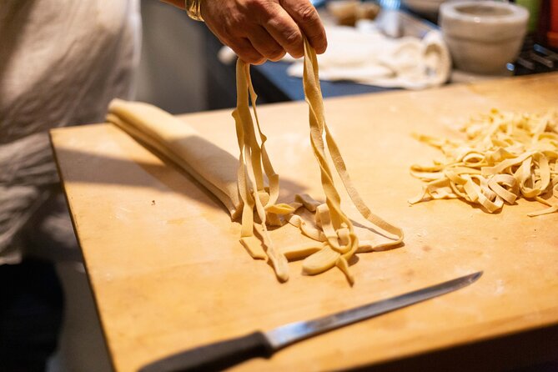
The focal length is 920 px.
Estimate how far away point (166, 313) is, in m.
0.696
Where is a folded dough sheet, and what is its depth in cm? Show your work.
Location: (180, 148)
Endpoints: (115, 99), (240, 201)
Apparent size = √((240 - 115)² + (201 - 99)²) = 161 px
Actual size ≈ 16.0 cm
Depth = focal length × actual size / apparent size = 920 × 16.0 / 161 = 91.4 cm
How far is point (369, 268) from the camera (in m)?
0.750
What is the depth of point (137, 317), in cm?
69.1
